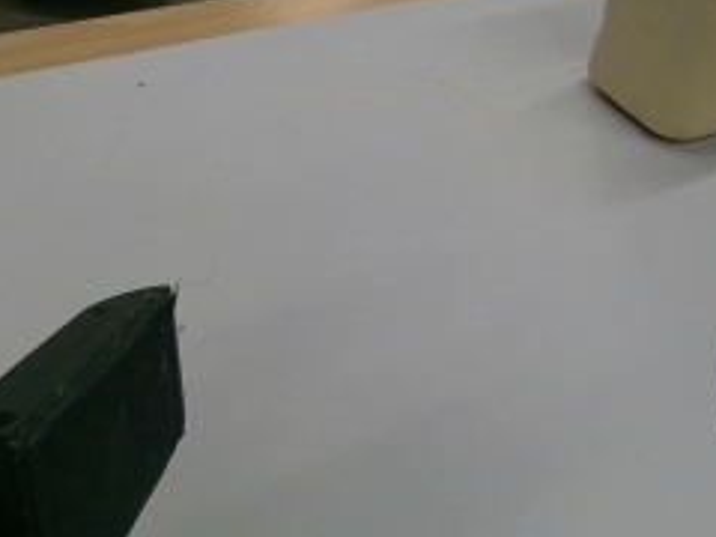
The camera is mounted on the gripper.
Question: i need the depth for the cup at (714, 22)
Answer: Around 10.9 inches.

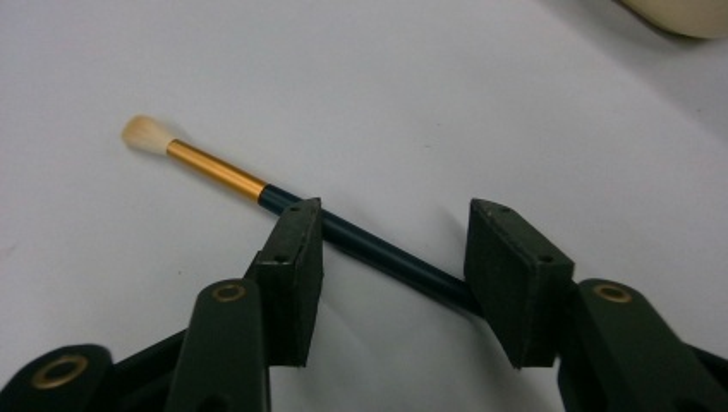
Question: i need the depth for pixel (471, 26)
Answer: Around 5.6 inches.

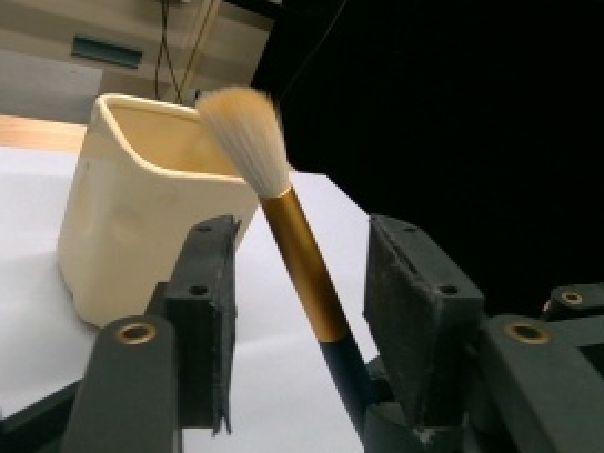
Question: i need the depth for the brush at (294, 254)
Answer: Around 3.6 inches.

